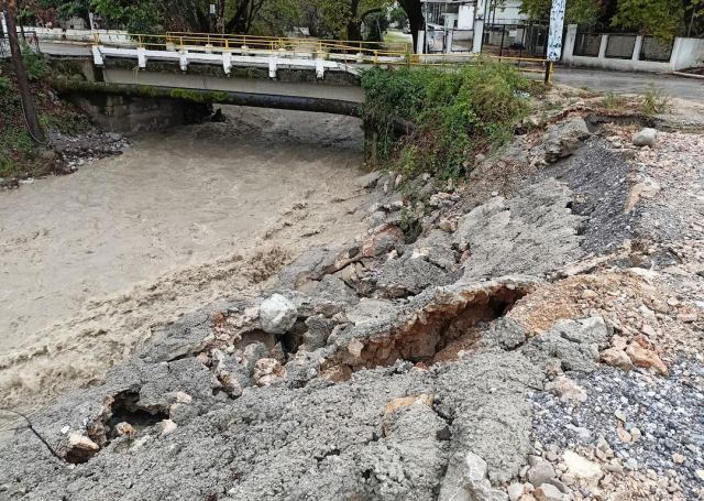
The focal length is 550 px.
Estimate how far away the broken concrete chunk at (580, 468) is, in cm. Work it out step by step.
Edges: (561, 456), (602, 476)
True size ≈ 34.4 cm
Size in pixels = sqrt((602 - 561)^2 + (476 - 456)^2) = 46 px
Distance from the camera = focal length * true size / size in pixels = 550 * 34.4 / 46 = 411.3 cm
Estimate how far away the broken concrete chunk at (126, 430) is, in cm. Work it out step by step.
Edges: (113, 431), (136, 431)
True size ≈ 28.9 cm
Size in pixels = 136 - 113 = 23 px
Distance from the camera = focal length * true size / size in pixels = 550 * 28.9 / 23 = 691.1 cm
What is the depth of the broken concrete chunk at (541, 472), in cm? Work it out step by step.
Edges: (526, 474), (556, 474)
True size ≈ 22.3 cm
Size in pixels = 556 - 526 = 30 px
Distance from the camera = focal length * true size / size in pixels = 550 * 22.3 / 30 = 408.8 cm
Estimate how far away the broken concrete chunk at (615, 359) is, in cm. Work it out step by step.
Edges: (600, 355), (634, 366)
True size ≈ 34.1 cm
Size in pixels = sqrt((634 - 600)^2 + (366 - 355)^2) = 36 px
Distance from the camera = focal length * true size / size in pixels = 550 * 34.1 / 36 = 521.0 cm
